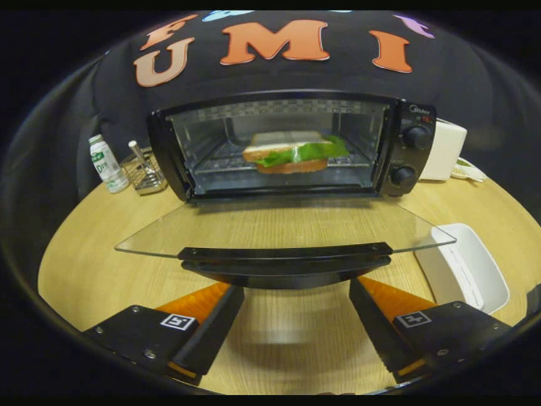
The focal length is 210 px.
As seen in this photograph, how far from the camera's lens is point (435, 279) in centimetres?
15.5

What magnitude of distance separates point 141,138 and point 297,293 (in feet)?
3.219

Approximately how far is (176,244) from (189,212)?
0.248ft

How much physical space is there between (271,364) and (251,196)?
24.6cm

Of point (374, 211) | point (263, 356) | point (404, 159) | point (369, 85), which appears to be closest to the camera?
point (263, 356)

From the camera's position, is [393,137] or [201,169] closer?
[393,137]

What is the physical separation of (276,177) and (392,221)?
0.626 feet

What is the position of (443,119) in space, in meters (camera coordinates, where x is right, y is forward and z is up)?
(0.669, 0.533, 0.405)

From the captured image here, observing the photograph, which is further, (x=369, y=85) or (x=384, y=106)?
(x=369, y=85)

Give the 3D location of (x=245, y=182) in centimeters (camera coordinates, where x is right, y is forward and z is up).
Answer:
(-3.8, 31.4, 3.6)

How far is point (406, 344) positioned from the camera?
0.160ft

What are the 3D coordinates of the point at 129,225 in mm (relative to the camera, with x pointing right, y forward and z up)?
(-269, 321, -44)

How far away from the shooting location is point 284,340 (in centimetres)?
15.3

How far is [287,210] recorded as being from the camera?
30.7cm

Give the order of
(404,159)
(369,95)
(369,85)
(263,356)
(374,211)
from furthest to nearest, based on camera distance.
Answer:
(369,85) > (374,211) > (404,159) > (369,95) > (263,356)

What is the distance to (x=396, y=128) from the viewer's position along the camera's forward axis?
0.198m

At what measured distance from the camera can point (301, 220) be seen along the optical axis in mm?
286

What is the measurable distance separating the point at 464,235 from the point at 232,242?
0.993ft

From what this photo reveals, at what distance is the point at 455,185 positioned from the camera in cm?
32.8

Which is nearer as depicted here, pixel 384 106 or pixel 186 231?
pixel 384 106

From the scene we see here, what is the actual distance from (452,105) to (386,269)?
0.843 meters

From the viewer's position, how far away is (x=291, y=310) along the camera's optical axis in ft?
0.596

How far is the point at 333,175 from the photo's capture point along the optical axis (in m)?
0.295
